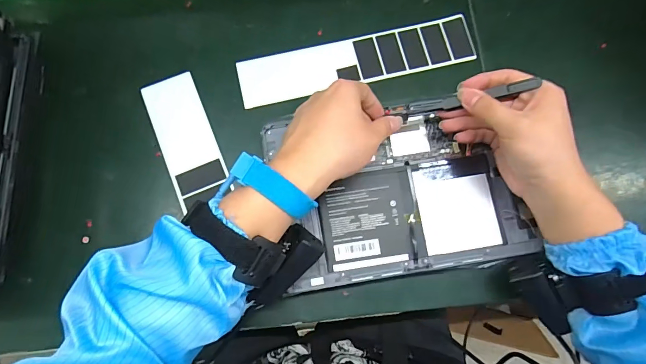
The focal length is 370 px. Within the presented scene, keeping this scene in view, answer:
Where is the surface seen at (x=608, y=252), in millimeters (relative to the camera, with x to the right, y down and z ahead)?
(224, 55, 291)

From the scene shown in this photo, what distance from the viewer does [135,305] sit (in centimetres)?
24.6

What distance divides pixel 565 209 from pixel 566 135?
61 millimetres

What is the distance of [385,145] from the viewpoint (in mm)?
377

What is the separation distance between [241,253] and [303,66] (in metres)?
0.247

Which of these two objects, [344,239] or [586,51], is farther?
[586,51]

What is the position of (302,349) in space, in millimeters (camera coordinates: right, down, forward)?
(-26, 213, 472)

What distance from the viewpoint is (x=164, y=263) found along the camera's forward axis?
25.4cm

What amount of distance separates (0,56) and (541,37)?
1.843 ft

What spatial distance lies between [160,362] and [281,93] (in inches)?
11.13

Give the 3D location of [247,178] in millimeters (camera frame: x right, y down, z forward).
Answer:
(-55, -3, 273)

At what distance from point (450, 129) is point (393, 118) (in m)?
0.055

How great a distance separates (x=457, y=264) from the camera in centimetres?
35.2

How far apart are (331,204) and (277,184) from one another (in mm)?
103

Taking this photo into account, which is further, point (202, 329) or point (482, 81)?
point (482, 81)

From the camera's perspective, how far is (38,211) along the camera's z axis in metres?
0.390

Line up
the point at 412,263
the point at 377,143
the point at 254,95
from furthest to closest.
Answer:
the point at 254,95, the point at 412,263, the point at 377,143

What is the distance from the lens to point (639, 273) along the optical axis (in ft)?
0.926

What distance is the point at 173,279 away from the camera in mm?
241

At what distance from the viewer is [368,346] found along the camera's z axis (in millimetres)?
491

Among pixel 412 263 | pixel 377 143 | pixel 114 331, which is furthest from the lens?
pixel 412 263

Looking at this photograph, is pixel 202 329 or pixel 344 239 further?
pixel 344 239

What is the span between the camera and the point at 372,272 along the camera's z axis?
1.143 feet
